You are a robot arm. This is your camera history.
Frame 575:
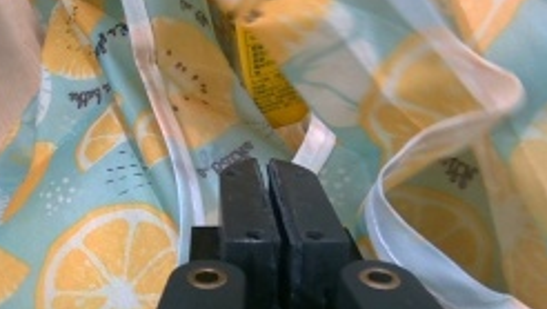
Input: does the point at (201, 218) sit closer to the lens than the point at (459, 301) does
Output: no
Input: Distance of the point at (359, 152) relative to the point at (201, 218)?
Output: 4.8 cm
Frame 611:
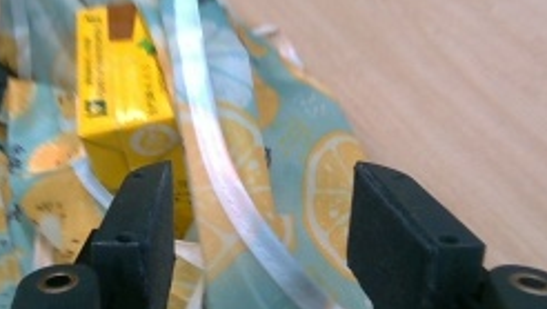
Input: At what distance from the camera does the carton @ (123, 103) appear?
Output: 14.4 cm
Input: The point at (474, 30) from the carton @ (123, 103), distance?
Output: 28.0 cm
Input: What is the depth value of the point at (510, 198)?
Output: 25.8 cm
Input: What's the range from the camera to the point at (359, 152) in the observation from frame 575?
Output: 13.7 cm
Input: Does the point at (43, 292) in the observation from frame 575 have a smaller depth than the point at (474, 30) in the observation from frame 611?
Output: yes
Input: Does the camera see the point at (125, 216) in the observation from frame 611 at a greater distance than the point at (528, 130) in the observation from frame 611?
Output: no
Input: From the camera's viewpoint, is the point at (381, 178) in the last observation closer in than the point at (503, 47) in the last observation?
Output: yes
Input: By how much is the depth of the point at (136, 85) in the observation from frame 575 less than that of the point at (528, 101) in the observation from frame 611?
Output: 14.0 cm
